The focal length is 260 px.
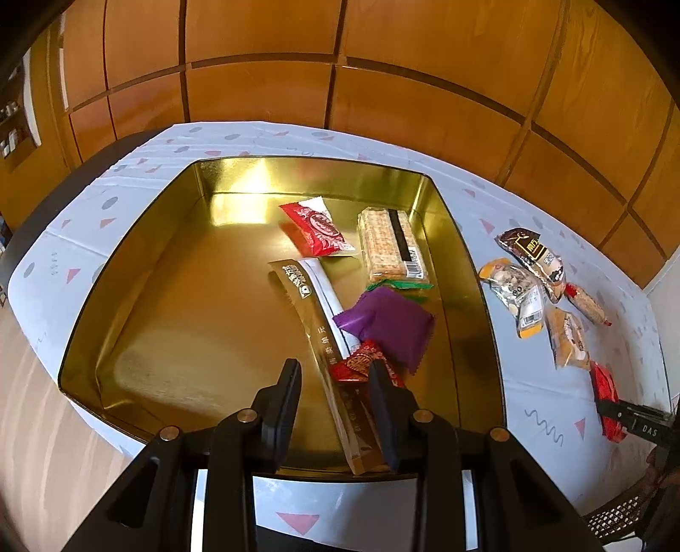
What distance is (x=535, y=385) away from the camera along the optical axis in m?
0.178

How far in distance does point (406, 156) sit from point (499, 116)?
218mm

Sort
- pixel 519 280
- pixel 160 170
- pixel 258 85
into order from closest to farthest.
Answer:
1. pixel 519 280
2. pixel 160 170
3. pixel 258 85

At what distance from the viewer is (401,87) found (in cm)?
35.6

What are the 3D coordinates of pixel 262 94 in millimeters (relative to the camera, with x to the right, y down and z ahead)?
(-154, -426, 418)

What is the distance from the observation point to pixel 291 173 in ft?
0.866

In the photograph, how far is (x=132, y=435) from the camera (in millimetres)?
95

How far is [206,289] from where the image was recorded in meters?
0.199

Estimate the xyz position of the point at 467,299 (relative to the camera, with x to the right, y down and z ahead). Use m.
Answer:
(0.095, 0.004, 0.170)

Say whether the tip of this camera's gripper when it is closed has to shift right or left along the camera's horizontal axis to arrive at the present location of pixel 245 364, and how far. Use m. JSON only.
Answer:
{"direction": "left", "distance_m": 0.062}

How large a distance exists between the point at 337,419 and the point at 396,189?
23.9 centimetres

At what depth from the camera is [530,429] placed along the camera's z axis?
0.152 metres

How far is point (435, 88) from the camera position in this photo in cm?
33.7

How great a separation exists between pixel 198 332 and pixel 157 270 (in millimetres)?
88

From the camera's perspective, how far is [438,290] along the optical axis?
0.219 metres

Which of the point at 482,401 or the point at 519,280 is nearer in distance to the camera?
the point at 482,401

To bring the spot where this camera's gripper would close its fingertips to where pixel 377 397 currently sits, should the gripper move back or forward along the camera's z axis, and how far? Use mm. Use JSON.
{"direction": "back", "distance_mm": 39}

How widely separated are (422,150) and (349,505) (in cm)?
55.4

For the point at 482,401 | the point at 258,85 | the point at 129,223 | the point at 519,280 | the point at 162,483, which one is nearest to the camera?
the point at 162,483

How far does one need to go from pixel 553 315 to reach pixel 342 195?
10.77 inches

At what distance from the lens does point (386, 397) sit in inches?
3.35

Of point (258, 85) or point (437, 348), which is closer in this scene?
point (437, 348)

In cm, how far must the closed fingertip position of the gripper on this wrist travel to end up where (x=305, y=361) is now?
4.9

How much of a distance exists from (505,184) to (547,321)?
0.362 m

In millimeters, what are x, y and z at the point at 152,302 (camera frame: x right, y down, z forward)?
(-155, 6, 184)

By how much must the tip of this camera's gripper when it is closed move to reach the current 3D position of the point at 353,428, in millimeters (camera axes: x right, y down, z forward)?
(11, 41, 4)

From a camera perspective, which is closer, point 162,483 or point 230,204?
point 162,483
